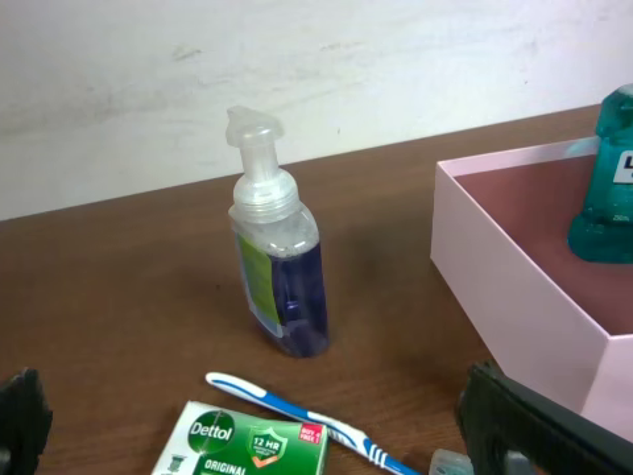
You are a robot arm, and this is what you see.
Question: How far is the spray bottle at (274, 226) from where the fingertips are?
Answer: 6.7 inches

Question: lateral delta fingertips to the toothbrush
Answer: 0.8 inches to the left

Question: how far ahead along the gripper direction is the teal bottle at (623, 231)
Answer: 8.8 inches

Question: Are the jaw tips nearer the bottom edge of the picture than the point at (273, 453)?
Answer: No

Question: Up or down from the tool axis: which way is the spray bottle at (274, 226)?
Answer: Down

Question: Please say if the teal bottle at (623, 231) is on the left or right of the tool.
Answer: Right

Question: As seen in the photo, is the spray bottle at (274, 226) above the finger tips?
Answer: Yes

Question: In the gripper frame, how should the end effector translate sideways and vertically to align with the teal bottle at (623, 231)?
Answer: 11.0 inches to the right and 2.6 inches down

